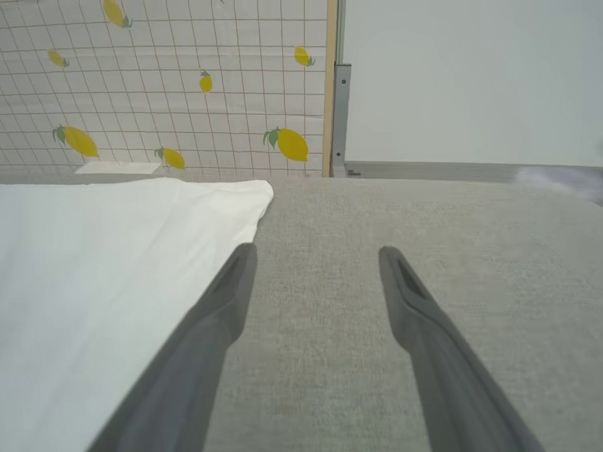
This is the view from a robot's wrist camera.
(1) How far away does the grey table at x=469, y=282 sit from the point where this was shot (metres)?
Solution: 0.208
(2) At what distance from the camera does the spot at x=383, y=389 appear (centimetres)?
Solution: 15.0
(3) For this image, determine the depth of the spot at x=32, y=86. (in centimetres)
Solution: 75.6
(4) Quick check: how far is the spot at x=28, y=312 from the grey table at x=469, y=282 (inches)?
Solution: 11.0
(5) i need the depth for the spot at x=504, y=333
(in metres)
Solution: 0.177
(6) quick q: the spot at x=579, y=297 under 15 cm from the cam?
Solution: no
